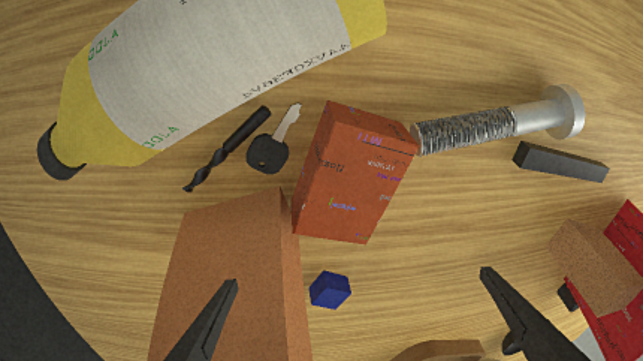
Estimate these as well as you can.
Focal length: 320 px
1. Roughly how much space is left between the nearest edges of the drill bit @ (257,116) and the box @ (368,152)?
About 0.027 m.
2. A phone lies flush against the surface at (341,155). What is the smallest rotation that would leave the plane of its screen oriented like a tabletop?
About 0°.
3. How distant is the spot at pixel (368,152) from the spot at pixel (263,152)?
About 0.062 m.
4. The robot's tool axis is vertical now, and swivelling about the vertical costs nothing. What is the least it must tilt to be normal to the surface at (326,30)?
About 31°.
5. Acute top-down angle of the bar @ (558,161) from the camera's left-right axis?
About 12°.
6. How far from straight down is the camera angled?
About 35°.
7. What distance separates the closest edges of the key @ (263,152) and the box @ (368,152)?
About 0.011 m.
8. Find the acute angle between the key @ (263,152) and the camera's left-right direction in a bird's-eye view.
About 57°.
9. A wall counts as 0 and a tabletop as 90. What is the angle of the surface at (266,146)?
About 89°.
